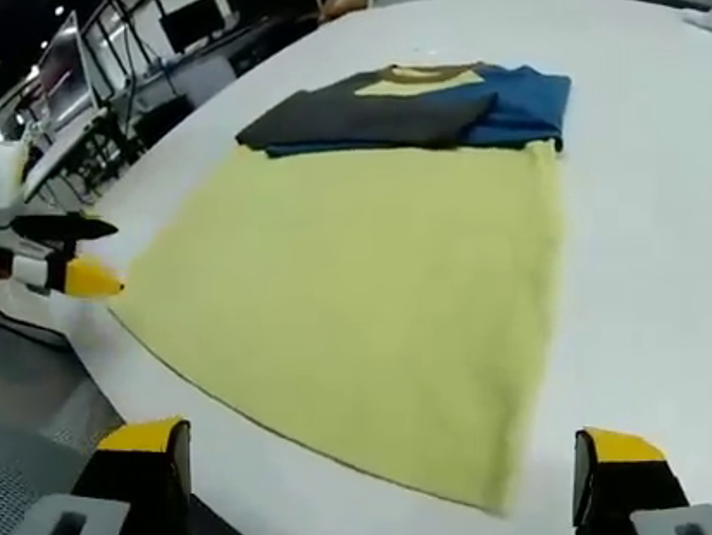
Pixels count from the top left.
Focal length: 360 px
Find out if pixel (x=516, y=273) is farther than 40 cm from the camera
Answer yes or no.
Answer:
No
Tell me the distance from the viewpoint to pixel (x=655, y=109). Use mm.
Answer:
Approx. 235 mm
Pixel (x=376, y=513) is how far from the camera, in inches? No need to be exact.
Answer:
Approx. 5 in
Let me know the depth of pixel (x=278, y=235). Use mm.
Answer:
Approx. 272 mm
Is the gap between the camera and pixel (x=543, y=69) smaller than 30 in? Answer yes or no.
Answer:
Yes
